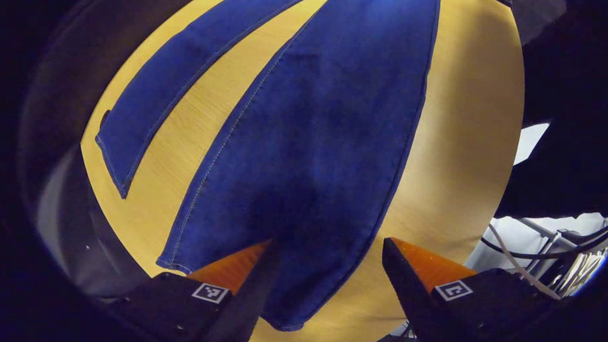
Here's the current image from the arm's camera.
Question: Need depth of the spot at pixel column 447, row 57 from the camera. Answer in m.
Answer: ~0.203 meters

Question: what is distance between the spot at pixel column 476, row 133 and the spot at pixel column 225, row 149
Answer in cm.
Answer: ~31.7 centimeters

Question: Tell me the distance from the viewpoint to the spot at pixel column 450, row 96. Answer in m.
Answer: ~0.202 meters

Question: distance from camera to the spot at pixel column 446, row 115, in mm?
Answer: ~202 millimeters

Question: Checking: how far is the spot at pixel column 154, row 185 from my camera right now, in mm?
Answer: ~256 millimeters

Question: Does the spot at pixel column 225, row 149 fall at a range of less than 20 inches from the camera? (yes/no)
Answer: Yes

